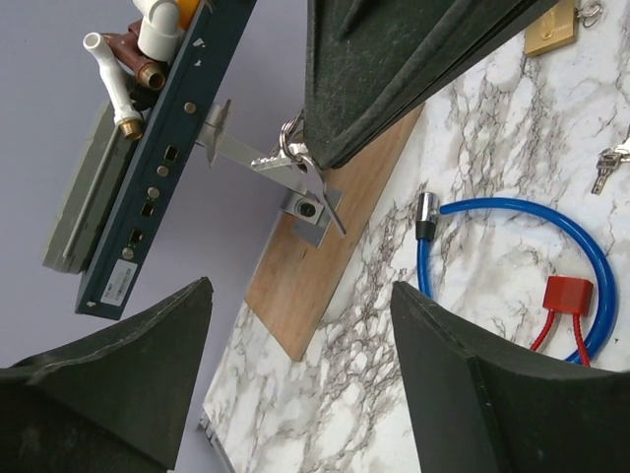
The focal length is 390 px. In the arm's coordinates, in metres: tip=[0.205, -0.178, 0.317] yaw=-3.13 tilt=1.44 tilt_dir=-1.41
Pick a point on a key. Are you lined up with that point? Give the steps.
Key: at (307, 169)
Where the gripper would land if lowered straight down: (580, 377)
Offset right in the image ≈ 0.034 m (measured parallel to the ground, though from here the point appears left of the landing spot)
Offset up in the image ≈ 0.023 m
Image right, in the arm's axes = (cos(yaw), sin(yaw)) = (cos(-3.13), sin(-3.13)) = (-1.000, -0.012)
Image up, in the arm's axes = (-sin(yaw), cos(yaw)) = (0.012, -1.000)
Move = offset right · image right + offset up · image up = 0.034 · (-1.000, -0.012) + 0.023 · (0.012, -1.000) = (-0.034, -0.023) m
New position = tip + move = (0.205, -0.178) + (-0.034, -0.023) = (0.171, -0.201) m
Length of the move = √((-0.034)² + (-0.023)²) = 0.041 m
Lined up (within 0.02 m)? 0.041 ≥ 0.02, so no
